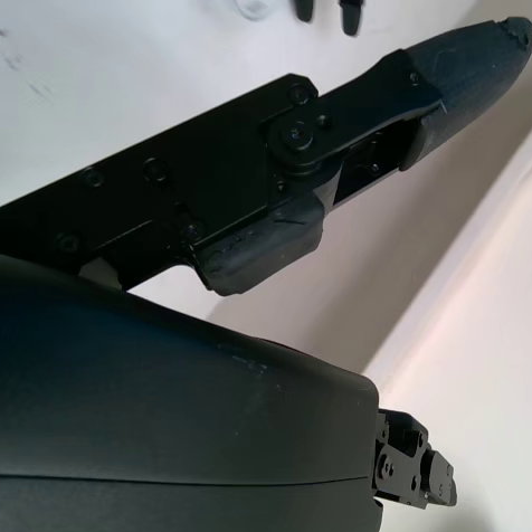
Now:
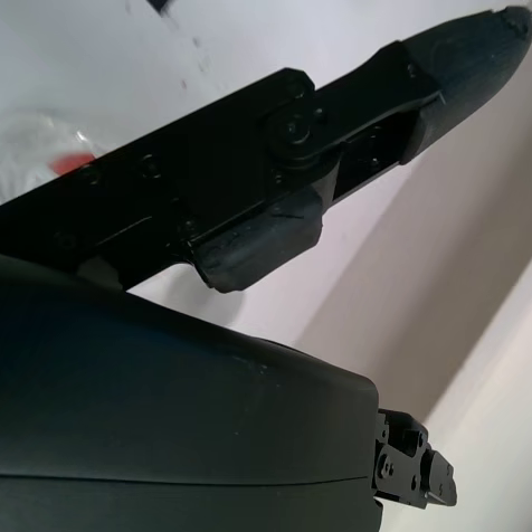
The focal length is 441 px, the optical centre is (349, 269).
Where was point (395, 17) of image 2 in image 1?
[271, 68]
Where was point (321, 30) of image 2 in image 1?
[183, 65]
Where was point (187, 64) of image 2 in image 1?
out of view
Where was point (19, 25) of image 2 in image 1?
out of view
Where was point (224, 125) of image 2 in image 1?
on the gripper
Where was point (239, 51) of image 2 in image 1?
[76, 67]
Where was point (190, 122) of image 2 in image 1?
on the gripper
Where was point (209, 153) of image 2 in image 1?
on the gripper
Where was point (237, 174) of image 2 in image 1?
on the gripper
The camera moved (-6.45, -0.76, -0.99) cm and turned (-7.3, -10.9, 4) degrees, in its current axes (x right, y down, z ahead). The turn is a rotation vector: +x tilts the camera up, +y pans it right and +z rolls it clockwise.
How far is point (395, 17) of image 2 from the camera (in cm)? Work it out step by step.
In image 1: (271, 68)
Lens distortion: small
Corrected for the turn = (271, 68) rotated by (7.3, 10.9, -4) degrees = (337, 4)
Shift in x = 337 - 395 = -58 px
Pixels from centre = 337 - 349 = -12 px
Depth = (focal length × move right - pixels from centre × move ahead) / shift = (441 × (-6.45) - (-12) × (-0.99)) / (-58) = (-2844.45 - 11.88) / (-58) = -2856.33 / (-58) = 49.2 cm
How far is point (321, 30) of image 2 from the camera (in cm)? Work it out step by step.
In image 1: (183, 65)
Lens distortion: small
Corrected for the turn = (183, 65) rotated by (7.3, 10.9, -4) degrees = (250, 16)
Shift in x = 250 - 321 = -71 px
Pixels from centre = 250 - 349 = -99 px
Depth = (focal length × move right - pixels from centre × move ahead) / shift = (441 × (-6.45) - (-99) × (-0.99)) / (-71) = (-2844.45 - 98.01) / (-71) = -2942.46 / (-71) = 41.4 cm
